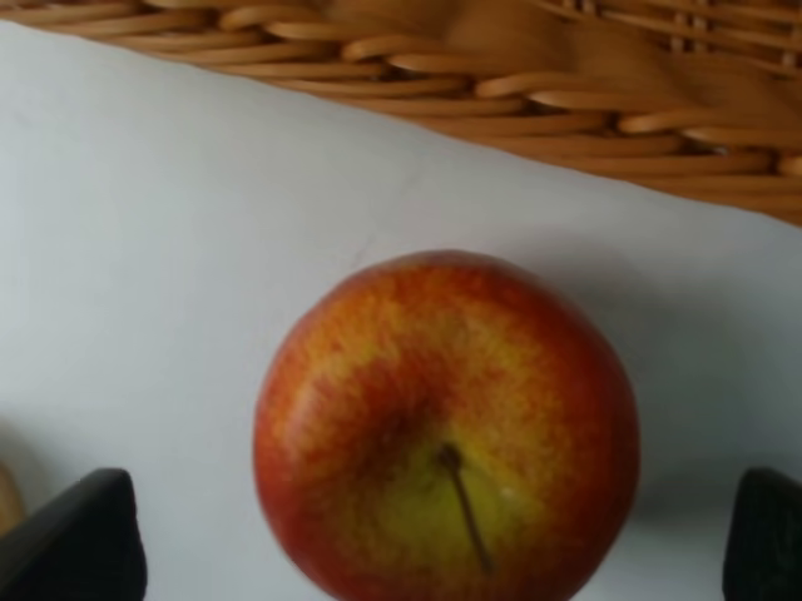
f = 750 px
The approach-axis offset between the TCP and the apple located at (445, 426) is 1.8 cm.
